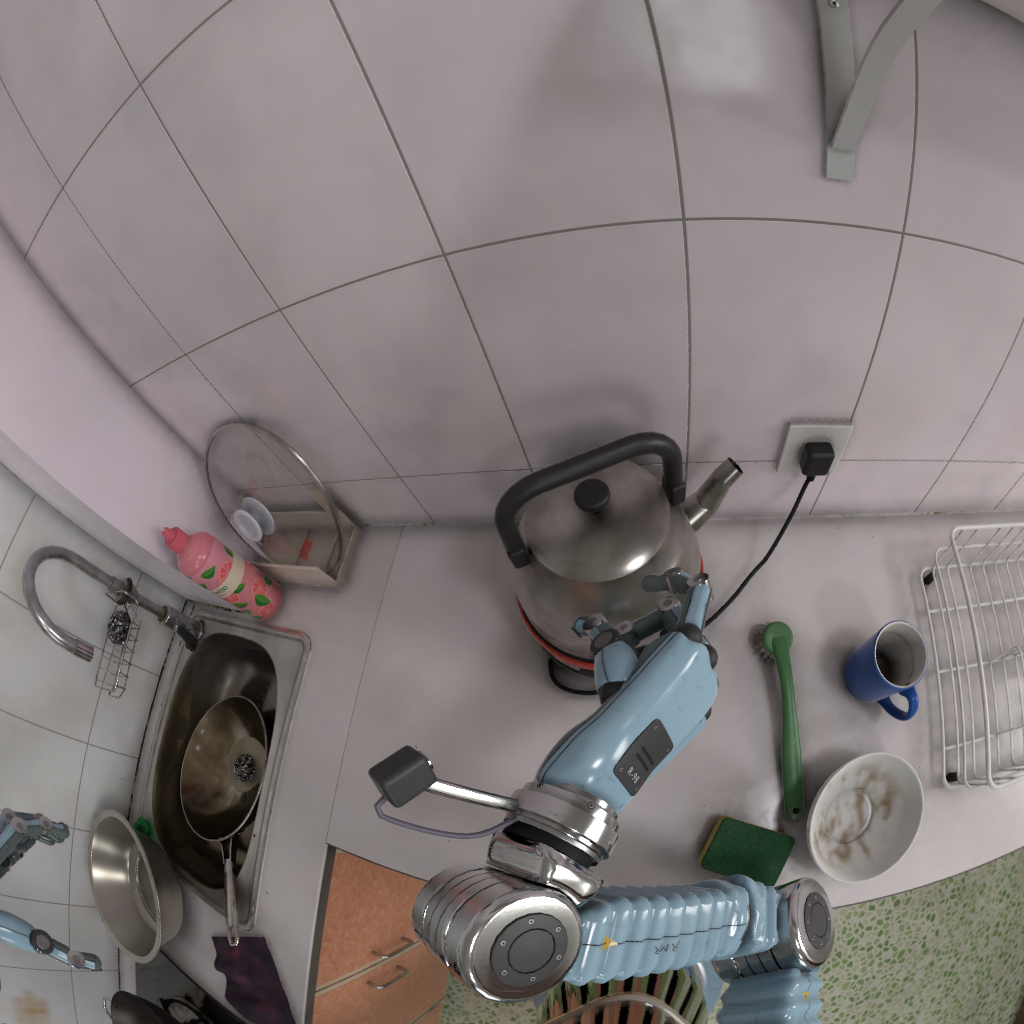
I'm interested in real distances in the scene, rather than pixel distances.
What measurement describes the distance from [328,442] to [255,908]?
0.76 meters

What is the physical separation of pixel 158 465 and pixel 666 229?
0.79m

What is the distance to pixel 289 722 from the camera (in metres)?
0.59

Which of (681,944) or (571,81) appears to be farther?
(571,81)

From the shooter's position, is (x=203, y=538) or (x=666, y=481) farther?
(x=203, y=538)

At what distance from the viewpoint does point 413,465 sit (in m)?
0.60

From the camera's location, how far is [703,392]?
1.349 feet

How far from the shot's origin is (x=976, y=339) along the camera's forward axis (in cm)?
24.5

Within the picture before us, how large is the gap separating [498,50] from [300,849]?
2.972 feet

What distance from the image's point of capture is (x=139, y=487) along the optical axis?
543 millimetres

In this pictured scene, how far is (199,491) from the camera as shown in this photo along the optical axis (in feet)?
2.18

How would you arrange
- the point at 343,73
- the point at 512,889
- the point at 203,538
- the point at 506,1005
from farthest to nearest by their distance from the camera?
the point at 506,1005 → the point at 203,538 → the point at 343,73 → the point at 512,889

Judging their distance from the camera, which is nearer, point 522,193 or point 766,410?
point 522,193

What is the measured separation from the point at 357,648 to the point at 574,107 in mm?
708

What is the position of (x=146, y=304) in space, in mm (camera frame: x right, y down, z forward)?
(-454, -258, 376)

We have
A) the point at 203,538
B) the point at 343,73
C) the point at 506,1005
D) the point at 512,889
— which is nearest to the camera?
the point at 512,889

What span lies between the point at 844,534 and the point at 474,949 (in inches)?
25.68

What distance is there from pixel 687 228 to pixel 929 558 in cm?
58.5

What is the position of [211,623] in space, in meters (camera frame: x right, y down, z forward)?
(-0.626, 0.232, 0.758)

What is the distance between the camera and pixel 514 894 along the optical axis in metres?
0.14

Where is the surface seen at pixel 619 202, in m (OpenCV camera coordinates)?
(0.080, -0.230, 0.268)

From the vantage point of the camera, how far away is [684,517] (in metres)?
0.43

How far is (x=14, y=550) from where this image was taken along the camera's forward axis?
0.42 metres
